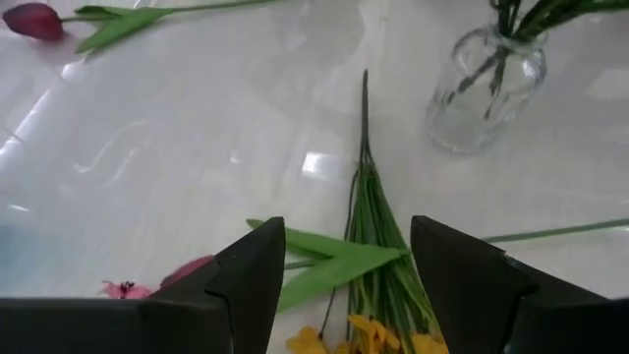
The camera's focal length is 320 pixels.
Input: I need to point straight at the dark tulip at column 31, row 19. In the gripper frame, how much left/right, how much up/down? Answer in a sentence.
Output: The gripper should go 29.6 cm to the left and 9.9 cm up.
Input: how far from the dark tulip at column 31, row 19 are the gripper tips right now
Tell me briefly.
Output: Something like 40.2 cm.
